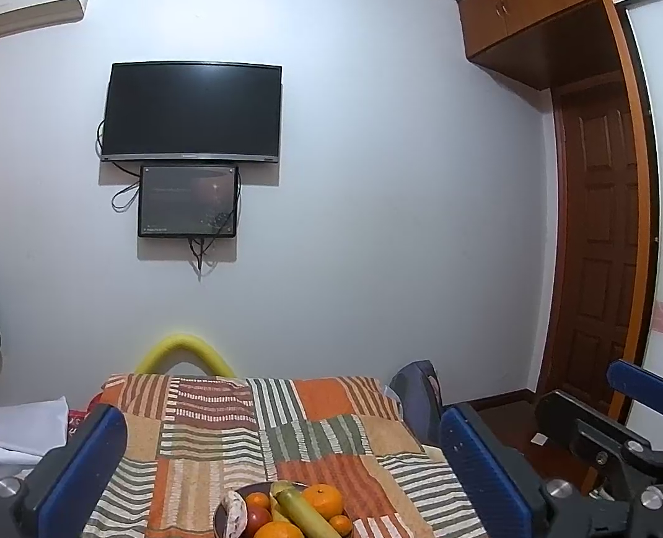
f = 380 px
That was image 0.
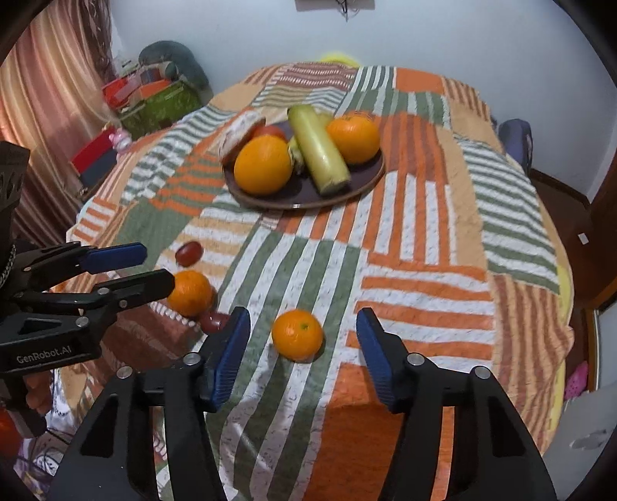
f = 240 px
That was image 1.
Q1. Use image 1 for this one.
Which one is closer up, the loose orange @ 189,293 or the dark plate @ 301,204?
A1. loose orange

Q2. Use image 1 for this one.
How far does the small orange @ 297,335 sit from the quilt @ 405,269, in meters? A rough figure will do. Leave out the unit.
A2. 0.1

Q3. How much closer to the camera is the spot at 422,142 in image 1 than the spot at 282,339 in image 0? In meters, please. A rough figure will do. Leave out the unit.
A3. 1.4

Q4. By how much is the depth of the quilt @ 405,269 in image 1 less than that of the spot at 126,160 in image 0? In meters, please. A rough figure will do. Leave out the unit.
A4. 1.1

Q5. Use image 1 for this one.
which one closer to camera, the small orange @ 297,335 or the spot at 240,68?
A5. small orange @ 297,335

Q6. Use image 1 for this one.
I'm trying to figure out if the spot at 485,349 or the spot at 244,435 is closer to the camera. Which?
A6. spot at 244,435

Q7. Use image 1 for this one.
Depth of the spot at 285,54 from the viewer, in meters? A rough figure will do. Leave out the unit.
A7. 1.0

